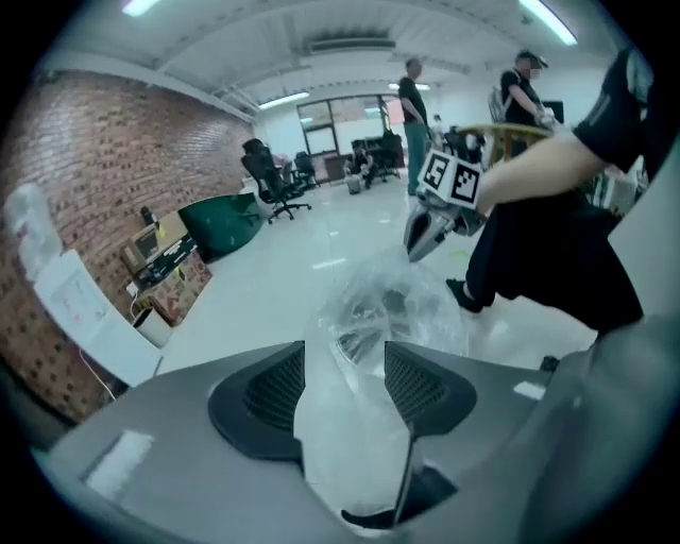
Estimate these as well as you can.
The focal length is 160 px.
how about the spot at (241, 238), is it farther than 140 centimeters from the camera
yes
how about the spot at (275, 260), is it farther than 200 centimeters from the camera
no
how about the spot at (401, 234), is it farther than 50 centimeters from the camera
yes
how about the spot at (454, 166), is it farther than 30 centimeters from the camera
no
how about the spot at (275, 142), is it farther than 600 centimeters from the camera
no
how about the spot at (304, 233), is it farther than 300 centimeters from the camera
no
